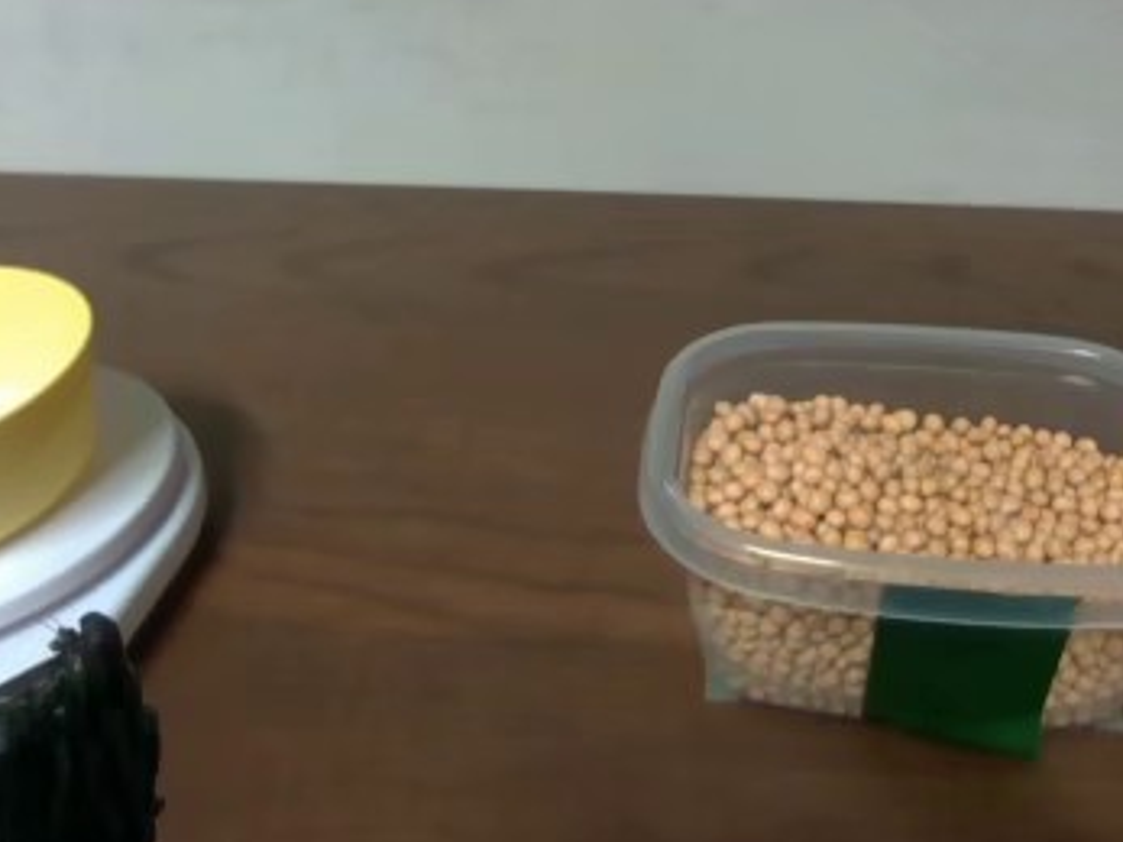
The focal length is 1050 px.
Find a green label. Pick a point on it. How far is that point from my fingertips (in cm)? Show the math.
Where the fingertips would meet: at (647, 740), depth ~ 9.5 cm
Green label: at (966, 675), depth ~ 27.1 cm
Ahead = object depth - fingertip depth = 27.1 - 9.5 = 17.6 cm
Right of the fingertips ~ 8.2 cm
Down from the fingertips ~ 4.8 cm
Distance = sqrt(ahead**2 + right**2 + down**2) = sqrt(17.6**2 + 8.2**2 + 4.8**2) = 20.0 cm
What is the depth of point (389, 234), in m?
0.586
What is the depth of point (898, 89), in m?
0.567
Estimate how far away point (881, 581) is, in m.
0.250
